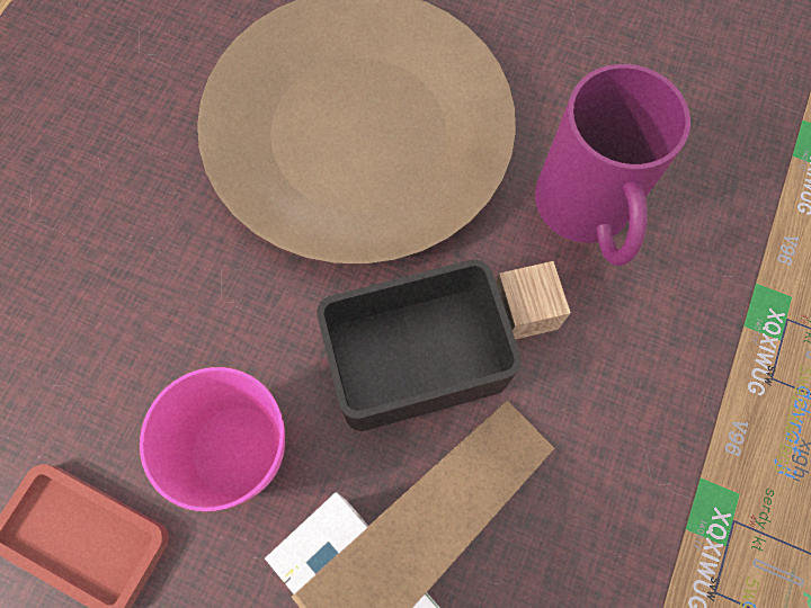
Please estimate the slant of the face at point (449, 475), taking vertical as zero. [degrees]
55
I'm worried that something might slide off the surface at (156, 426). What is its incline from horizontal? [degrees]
84
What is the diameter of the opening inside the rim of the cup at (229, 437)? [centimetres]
7.5
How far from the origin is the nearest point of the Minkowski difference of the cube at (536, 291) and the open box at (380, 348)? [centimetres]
0.6
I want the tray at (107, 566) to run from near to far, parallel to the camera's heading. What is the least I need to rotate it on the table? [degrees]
65
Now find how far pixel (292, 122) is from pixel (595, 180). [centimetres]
23.3
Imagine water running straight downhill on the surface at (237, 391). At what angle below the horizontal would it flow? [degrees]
80
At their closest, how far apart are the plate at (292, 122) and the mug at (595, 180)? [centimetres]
2.4
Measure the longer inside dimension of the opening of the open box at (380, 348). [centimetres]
10.4
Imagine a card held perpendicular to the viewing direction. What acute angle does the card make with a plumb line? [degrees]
71
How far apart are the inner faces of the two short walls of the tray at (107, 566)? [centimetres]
8.4
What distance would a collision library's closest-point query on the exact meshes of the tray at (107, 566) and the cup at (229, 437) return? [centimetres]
3.1
